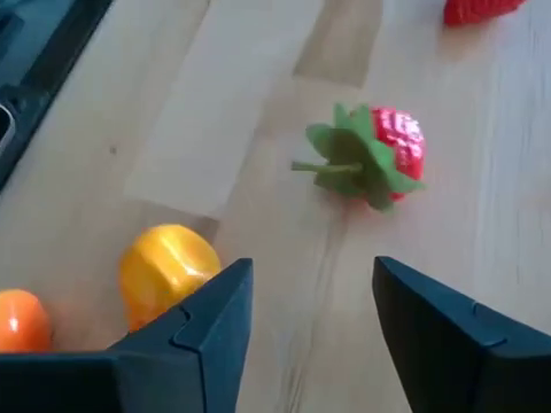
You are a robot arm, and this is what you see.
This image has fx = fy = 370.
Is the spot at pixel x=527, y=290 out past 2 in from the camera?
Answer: Yes.
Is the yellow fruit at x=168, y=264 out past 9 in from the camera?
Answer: No.
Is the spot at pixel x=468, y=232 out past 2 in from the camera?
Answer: Yes.
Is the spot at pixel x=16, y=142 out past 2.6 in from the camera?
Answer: Yes.
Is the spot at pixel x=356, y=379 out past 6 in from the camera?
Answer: No.
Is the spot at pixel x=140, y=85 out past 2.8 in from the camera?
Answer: Yes.
